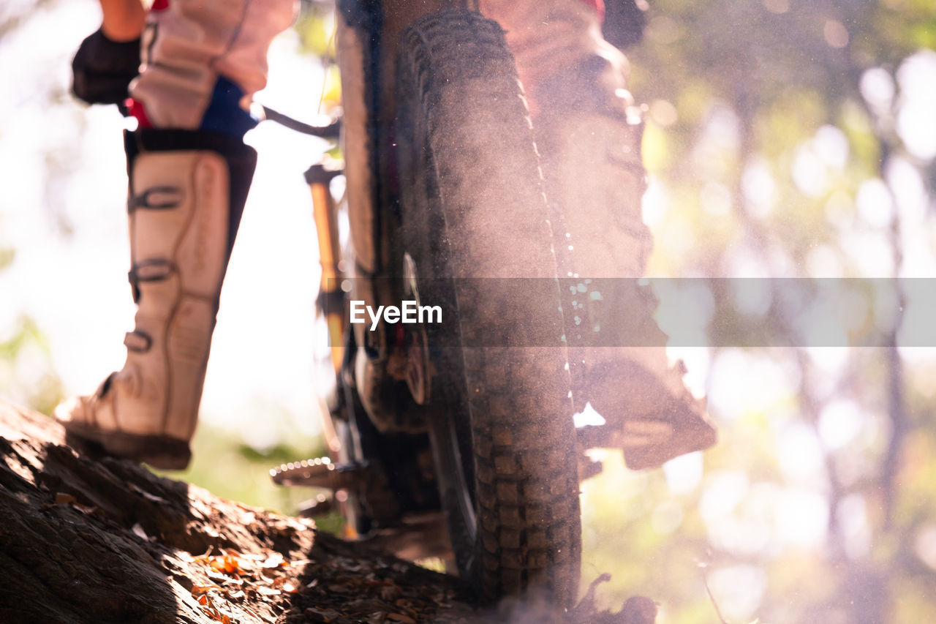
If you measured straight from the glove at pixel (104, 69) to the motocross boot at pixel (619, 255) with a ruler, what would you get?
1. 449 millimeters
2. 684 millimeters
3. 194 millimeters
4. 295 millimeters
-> 2.
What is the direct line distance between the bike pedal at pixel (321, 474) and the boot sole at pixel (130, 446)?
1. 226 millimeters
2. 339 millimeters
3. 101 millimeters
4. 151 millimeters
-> 1.
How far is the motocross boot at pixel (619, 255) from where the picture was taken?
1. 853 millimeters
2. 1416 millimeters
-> 1.
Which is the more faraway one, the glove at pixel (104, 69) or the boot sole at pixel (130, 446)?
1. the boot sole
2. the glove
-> 2.
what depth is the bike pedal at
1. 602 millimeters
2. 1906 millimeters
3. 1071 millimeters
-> 3.
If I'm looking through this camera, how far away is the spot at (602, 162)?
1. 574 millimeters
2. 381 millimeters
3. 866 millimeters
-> 3.
